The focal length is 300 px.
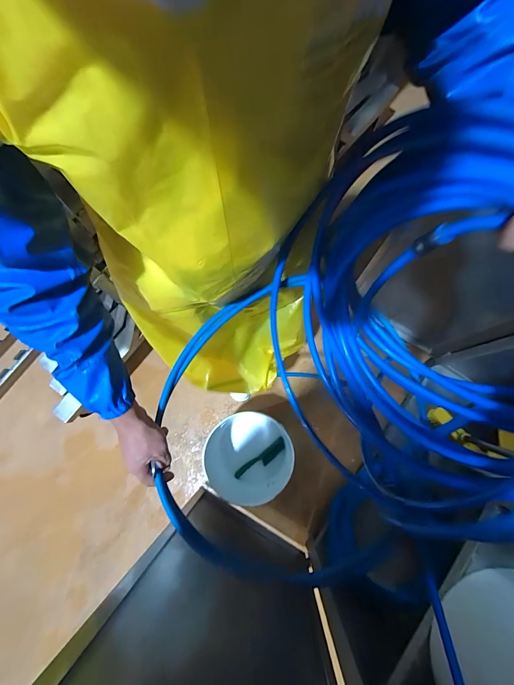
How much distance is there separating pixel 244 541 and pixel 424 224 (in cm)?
121.6

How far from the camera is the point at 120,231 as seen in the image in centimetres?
30.2

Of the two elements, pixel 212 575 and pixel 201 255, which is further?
pixel 212 575

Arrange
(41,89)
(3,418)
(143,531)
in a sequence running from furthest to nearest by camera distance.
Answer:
(3,418), (143,531), (41,89)

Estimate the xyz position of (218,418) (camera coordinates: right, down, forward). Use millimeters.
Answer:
(-170, 338, 1350)

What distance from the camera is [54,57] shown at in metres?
0.16

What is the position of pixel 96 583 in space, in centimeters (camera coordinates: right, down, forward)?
(-60.2, 90.5, 114.4)

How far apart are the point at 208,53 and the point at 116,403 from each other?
41.4 cm

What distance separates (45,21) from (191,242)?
0.19m

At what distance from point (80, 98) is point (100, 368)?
1.071 ft

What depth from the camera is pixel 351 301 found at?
47.8 centimetres

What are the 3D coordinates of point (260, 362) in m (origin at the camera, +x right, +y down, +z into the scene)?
(0.010, 0.062, 0.938)

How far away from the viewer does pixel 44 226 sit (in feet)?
0.96

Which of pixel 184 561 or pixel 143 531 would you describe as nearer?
pixel 184 561

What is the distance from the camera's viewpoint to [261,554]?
1112 millimetres

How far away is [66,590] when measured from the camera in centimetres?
110.3

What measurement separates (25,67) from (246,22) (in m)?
0.12

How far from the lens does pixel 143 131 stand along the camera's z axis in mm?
203

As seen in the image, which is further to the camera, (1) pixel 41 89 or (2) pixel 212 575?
(2) pixel 212 575

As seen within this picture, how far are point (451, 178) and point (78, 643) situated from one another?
693mm

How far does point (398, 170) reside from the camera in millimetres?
317

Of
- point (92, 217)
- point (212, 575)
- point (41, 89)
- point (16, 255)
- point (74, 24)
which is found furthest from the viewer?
point (212, 575)

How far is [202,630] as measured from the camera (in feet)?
2.98
